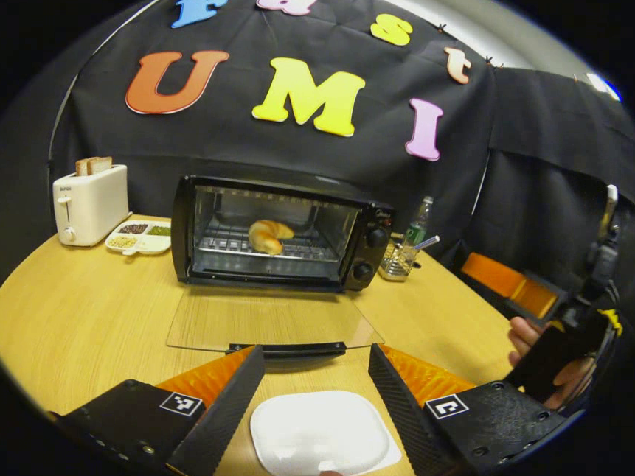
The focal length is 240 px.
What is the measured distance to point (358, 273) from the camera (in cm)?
39.3

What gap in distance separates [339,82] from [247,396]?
874 millimetres

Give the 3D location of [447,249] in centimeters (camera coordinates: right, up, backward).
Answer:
(62.4, -5.5, -101.2)

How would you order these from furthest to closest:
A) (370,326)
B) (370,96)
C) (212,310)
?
(370,96) > (370,326) > (212,310)

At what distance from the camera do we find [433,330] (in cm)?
36.1

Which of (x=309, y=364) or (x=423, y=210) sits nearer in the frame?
(x=309, y=364)

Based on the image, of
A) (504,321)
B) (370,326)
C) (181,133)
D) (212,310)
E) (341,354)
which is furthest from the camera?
(181,133)

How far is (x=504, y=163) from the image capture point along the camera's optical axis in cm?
78.5

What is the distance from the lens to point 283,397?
177 millimetres

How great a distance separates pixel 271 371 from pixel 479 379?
31.0cm

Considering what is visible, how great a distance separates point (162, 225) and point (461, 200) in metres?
1.13

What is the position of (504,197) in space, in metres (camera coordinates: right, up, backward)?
(0.836, 0.221, -0.799)

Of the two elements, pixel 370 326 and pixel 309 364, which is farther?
pixel 370 326

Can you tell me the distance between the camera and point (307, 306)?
367 mm

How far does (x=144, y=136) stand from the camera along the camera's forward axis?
480 millimetres

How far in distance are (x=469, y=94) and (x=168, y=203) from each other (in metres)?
1.29

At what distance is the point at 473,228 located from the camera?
0.94 m

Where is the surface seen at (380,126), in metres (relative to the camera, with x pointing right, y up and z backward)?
(0.214, 0.441, -0.709)

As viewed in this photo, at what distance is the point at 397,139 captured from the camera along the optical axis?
737mm

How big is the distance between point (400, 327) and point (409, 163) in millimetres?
680

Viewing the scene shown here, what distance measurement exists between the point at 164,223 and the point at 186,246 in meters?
0.29

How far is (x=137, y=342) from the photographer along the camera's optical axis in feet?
0.63

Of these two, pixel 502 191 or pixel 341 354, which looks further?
pixel 502 191
